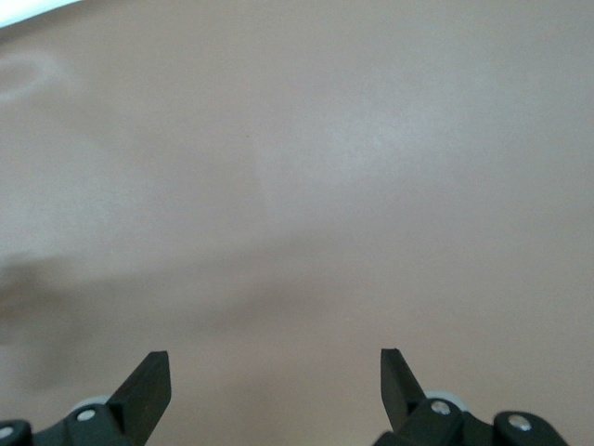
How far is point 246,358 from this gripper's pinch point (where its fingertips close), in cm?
52.1

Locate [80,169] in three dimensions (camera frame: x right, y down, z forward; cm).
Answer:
(-38.5, -9.6, 62.6)

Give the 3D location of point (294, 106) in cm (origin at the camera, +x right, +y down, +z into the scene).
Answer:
(-0.8, -19.4, 58.9)

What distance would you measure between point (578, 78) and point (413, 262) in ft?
1.250

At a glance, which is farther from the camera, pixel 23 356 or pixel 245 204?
pixel 23 356

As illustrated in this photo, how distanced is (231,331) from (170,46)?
1.627 ft

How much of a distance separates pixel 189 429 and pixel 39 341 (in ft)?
1.073

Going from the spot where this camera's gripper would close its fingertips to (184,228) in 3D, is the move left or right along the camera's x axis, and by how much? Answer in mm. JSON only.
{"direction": "left", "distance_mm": 190}

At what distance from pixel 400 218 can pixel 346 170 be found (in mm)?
120

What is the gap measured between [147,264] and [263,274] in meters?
0.209

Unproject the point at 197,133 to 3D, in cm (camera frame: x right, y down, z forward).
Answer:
(-17.2, -15.4, 60.5)

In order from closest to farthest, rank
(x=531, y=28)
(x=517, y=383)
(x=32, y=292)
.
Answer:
(x=531, y=28), (x=517, y=383), (x=32, y=292)

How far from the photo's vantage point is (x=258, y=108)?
0.593m

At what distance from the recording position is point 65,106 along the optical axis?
2.016 ft

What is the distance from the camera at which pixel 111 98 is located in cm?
60.7

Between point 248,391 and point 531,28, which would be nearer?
point 531,28

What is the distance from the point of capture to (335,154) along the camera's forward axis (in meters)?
0.594

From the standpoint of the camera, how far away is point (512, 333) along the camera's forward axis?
0.608 meters

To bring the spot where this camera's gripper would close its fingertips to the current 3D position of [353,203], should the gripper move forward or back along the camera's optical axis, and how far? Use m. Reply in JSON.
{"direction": "forward", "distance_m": 0.437}

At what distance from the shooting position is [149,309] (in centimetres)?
64.6

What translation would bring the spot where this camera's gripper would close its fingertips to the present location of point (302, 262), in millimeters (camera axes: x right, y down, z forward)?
(16, 5, 454)

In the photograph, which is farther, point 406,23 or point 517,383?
point 517,383

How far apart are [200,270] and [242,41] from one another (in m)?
0.391

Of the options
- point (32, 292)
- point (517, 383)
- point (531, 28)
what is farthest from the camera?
point (32, 292)

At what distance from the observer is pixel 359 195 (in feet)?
1.964

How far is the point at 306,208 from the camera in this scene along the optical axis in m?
0.607

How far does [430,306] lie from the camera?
2.010 ft
